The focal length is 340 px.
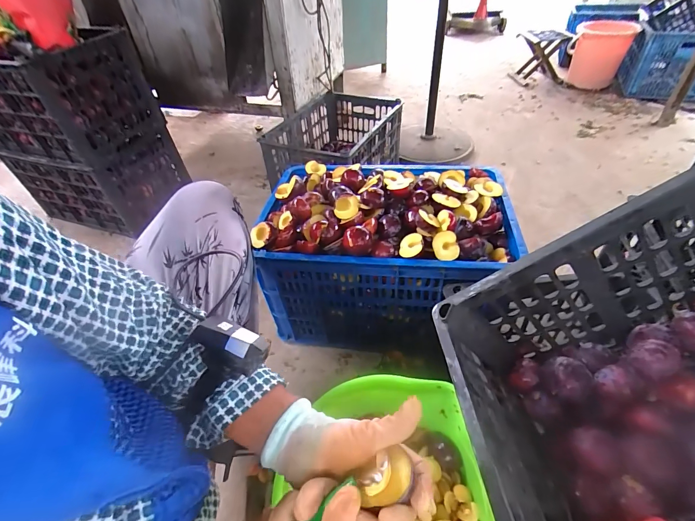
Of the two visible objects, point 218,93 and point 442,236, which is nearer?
point 442,236

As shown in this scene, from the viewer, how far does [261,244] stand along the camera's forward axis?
671 mm

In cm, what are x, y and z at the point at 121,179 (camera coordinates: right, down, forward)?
(-72.1, -26.0, 107.7)

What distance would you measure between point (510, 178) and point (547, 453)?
108.7 cm

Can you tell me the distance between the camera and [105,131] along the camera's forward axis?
1003 mm

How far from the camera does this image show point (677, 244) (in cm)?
37.9

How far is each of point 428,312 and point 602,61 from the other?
2122 millimetres

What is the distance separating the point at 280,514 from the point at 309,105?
1265 millimetres

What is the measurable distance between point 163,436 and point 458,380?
0.963 feet

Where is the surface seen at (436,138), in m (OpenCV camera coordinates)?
(0.402, -0.555, 1.528)

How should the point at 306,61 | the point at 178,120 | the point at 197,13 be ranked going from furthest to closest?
the point at 178,120, the point at 306,61, the point at 197,13

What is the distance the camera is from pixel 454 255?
607 millimetres

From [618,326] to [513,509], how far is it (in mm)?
326

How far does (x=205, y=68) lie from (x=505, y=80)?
1737mm

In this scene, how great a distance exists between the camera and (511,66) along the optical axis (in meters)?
2.07

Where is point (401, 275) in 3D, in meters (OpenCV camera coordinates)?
(0.101, 0.028, 0.630)

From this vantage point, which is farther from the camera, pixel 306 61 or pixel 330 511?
pixel 306 61

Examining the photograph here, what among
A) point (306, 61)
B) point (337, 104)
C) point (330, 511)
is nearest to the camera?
point (330, 511)

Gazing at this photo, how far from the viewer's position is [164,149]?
1.19 meters

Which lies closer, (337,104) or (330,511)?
(330,511)

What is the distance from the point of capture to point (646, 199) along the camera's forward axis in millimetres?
343

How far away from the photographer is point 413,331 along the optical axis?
0.77 meters

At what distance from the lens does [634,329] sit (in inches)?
18.41
